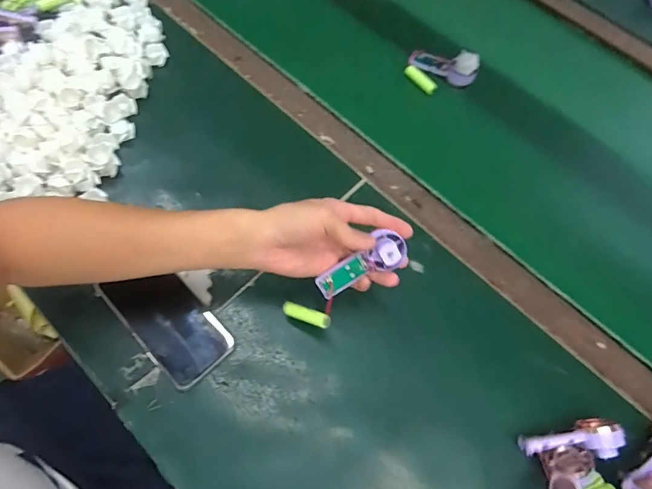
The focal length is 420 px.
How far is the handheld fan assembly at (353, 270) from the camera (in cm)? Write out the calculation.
Endpoints: (298, 322), (402, 238)
Actual size ~ 13.3 cm
Size in pixels = sqrt((402 - 298)**2 + (322 - 238)**2) = 134 px
Depth = focal length * actual size / size in pixels = 420 * 13.3 / 134 = 41.7 cm
